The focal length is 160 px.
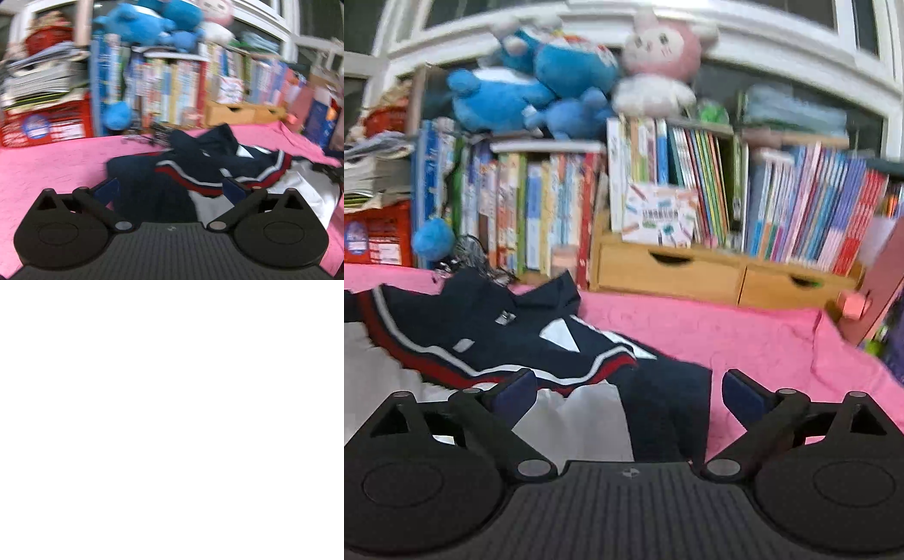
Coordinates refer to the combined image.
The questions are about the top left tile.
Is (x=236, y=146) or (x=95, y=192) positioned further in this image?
(x=236, y=146)

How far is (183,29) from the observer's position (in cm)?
42.5

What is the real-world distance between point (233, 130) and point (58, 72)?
545 mm

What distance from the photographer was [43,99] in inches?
10.41

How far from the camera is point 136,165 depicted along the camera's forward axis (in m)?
0.280

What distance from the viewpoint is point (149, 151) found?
383 mm

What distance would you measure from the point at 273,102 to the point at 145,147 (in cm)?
63.6

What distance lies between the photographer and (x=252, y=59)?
53.9 cm

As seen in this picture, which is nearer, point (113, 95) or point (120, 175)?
point (120, 175)

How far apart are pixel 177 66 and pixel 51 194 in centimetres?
48.3

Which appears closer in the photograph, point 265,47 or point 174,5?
point 174,5

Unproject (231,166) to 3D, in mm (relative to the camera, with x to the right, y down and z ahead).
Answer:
(119, 51, 300)

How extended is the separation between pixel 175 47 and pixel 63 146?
43.2 centimetres

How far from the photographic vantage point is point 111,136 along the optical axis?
429 millimetres

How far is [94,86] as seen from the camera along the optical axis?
37.0 centimetres

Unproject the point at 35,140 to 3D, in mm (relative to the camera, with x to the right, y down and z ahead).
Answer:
(-403, -1, 348)

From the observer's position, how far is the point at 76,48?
30.7 cm
